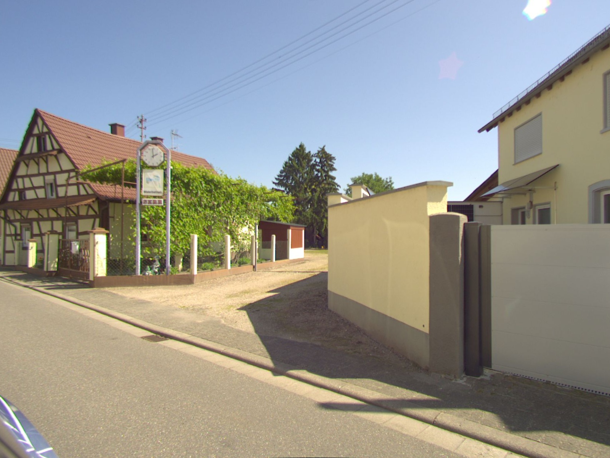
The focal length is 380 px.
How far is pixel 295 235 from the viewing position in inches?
816

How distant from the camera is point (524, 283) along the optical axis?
376 centimetres

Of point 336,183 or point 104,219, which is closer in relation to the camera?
point 104,219

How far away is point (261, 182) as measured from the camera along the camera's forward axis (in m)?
21.0

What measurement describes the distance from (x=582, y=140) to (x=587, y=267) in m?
8.31

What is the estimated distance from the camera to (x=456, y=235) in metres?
4.01

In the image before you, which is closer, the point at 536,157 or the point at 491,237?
the point at 491,237

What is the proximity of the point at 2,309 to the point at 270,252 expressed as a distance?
42.5ft

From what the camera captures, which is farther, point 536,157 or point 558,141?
point 536,157

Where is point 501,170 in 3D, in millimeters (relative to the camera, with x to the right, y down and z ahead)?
(8785, -2550, 16716)

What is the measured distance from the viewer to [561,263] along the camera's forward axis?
11.7 feet

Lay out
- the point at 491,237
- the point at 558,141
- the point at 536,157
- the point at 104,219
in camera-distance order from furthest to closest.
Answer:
the point at 104,219
the point at 536,157
the point at 558,141
the point at 491,237

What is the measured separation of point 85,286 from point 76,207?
750 centimetres

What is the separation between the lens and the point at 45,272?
1460 centimetres

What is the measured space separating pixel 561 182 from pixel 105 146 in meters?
20.6

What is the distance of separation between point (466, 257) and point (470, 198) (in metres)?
18.3

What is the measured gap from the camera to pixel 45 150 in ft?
63.9

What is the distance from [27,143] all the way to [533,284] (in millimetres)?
21915

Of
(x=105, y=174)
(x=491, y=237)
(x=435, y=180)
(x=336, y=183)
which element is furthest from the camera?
(x=336, y=183)

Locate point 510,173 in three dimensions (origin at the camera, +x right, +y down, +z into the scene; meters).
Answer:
(7.64, -1.99, 13.91)

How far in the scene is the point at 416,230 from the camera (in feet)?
14.8

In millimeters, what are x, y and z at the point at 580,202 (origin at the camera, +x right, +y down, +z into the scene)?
(7347, -674, 9942)

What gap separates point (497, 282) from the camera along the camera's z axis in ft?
12.9
